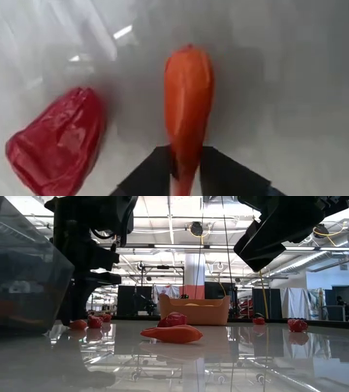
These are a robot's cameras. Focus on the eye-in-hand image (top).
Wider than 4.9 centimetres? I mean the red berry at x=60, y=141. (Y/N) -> N
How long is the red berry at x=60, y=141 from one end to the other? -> close to 3.5 centimetres
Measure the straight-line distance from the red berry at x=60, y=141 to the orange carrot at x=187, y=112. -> Best guess: 4.2 centimetres.
